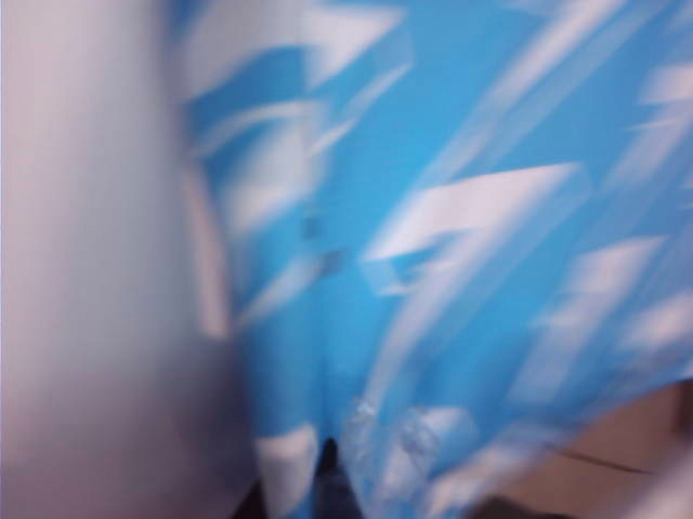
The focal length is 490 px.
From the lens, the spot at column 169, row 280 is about one hundred five millimetres away.
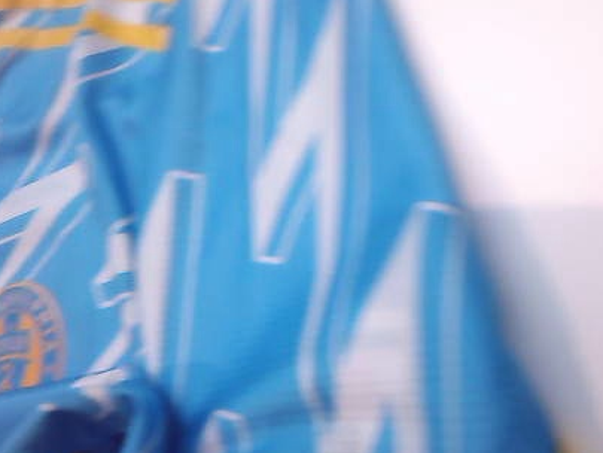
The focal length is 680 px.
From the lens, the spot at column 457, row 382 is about one hundred seventy-seven millimetres away.
